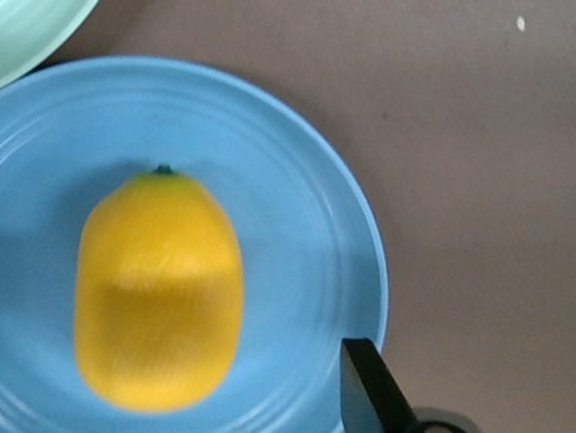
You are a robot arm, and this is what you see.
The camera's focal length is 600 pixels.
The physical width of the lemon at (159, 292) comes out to 5.6 centimeters.
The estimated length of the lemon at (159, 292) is 8.3 centimeters.
